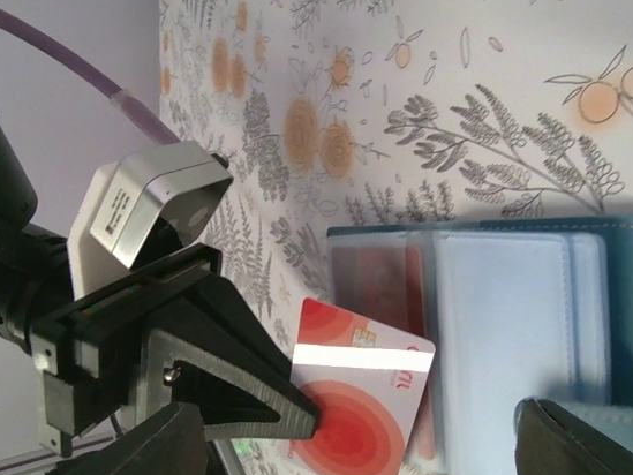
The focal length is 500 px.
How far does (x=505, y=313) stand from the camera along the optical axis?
144 millimetres

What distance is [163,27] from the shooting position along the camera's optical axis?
0.535 metres

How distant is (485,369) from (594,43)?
9.8 centimetres

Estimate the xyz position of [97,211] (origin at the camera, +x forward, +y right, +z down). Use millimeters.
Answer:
(184, -78, -9)

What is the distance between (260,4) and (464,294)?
0.238m

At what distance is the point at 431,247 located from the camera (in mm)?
183

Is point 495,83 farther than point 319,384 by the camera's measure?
No

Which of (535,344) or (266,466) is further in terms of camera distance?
(266,466)

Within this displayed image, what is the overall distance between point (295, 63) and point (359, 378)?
17.8 cm

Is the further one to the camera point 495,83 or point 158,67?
point 158,67

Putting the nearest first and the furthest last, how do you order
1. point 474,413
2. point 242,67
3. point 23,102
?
point 474,413
point 242,67
point 23,102

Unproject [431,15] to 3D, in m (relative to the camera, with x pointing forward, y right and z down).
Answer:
(0.181, 0.043, -0.082)

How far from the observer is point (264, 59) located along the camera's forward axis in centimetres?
31.5

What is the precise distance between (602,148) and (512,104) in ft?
0.113

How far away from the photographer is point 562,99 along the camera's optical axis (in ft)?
0.449

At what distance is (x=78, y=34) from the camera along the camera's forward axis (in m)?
0.556

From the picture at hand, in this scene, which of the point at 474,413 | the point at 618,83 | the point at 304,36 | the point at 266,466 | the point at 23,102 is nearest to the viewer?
the point at 618,83

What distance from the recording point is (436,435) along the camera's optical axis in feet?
0.609

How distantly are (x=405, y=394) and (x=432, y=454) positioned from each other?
28 millimetres

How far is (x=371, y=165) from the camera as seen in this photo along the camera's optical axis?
0.735 feet

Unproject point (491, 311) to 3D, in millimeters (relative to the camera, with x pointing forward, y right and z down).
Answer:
(150, 55, 23)

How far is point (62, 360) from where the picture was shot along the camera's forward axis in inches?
7.39

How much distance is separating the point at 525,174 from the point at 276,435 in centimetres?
14.4
